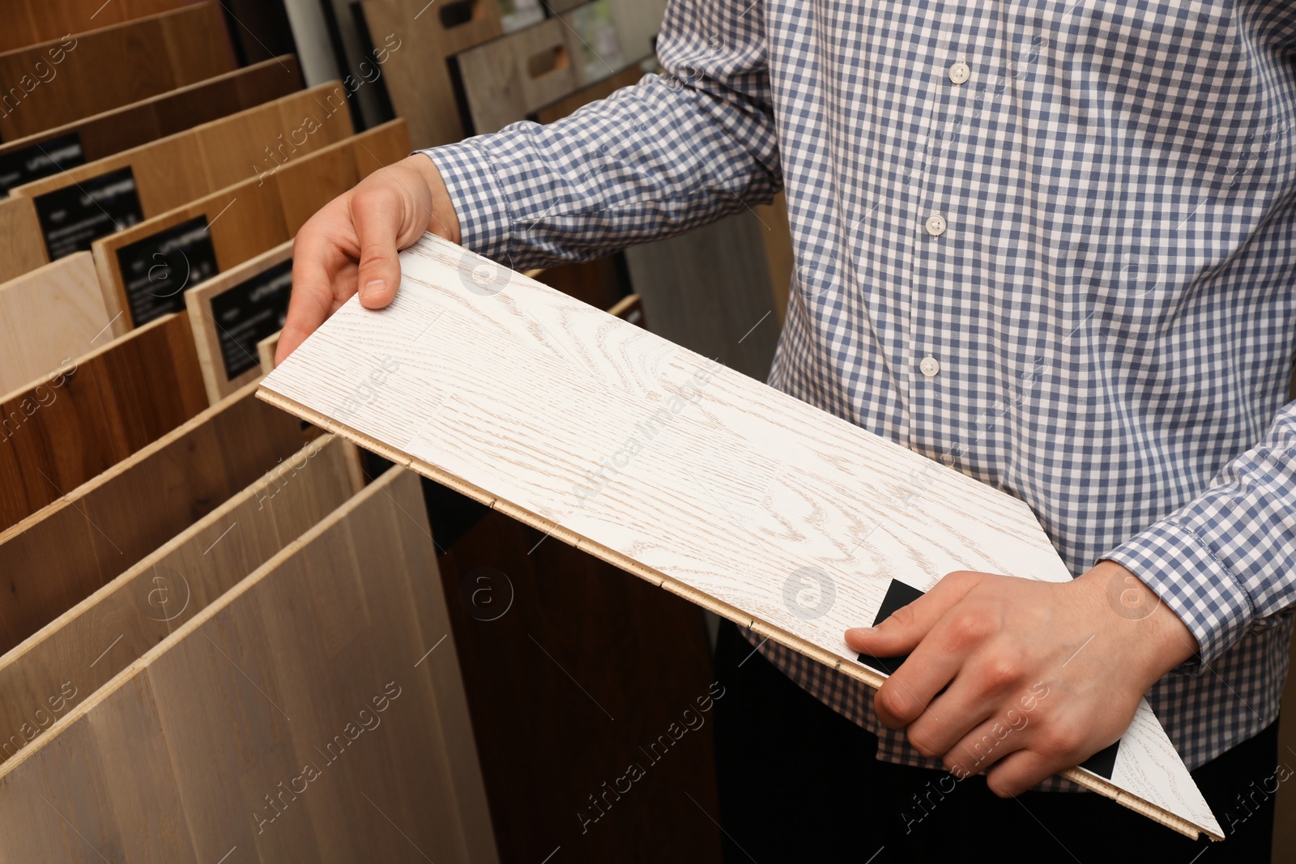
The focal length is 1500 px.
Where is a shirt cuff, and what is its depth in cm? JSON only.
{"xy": [1190, 587], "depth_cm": 75.4}
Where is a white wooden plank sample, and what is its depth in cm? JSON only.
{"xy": [673, 468], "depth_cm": 82.1}
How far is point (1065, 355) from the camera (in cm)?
85.6
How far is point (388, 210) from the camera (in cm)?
87.9
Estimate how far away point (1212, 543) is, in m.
0.762
